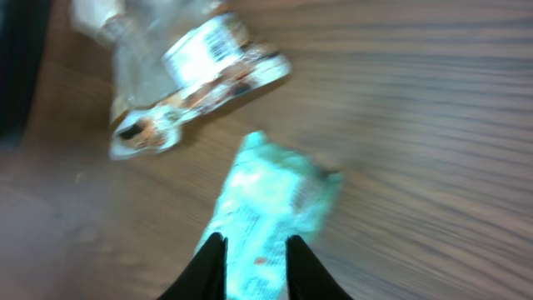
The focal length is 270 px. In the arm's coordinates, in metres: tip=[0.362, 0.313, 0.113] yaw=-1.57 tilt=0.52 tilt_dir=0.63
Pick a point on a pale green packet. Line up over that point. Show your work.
Pale green packet: pixel (280, 192)
Spot straight below the gripper: (310, 196)
Error right in the image ≈ -0.022 m
Error up in the image ≈ 0.002 m
Image right, in the arm's axes = (cos(yaw), sin(yaw)) = (cos(-1.57), sin(-1.57)) = (0.001, -1.000)
Image up, in the arm's axes = (-sin(yaw), cos(yaw)) = (1.000, 0.001)
Move = error right × image right + error up × image up = -0.022 × (0.001, -1.000) + 0.002 × (1.000, 0.001) = (0.002, 0.022) m
New position = tip + move = (0.362, 0.313) + (0.002, 0.022) = (0.364, 0.335) m
Length of the move = √(0.002² + 0.022²) = 0.022 m
Lined up before the move (within 0.02 m)? 0.022 ≥ 0.02, so no
